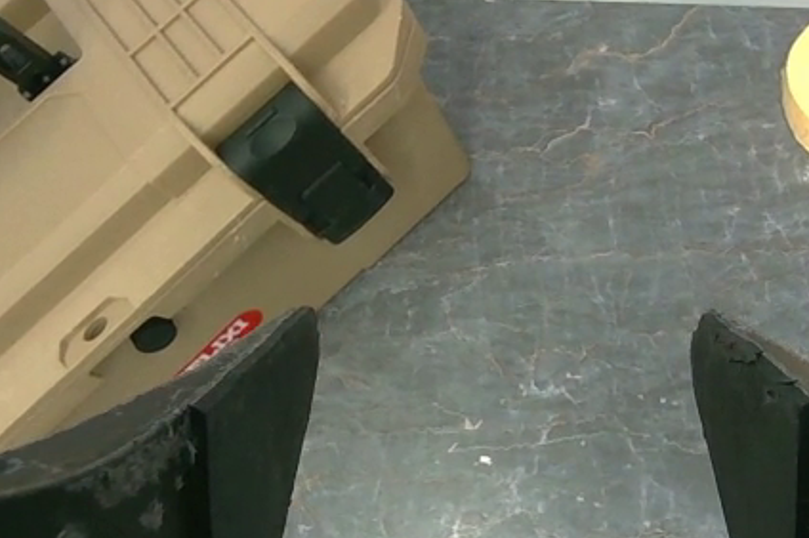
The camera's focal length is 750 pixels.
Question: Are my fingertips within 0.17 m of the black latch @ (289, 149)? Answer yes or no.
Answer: no

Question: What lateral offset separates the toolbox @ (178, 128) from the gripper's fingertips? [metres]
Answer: left 0.152 m

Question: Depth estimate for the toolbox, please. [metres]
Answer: around 0.348 m

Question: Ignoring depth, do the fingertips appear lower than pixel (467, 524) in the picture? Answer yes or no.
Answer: no

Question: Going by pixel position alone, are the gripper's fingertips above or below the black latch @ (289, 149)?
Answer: below

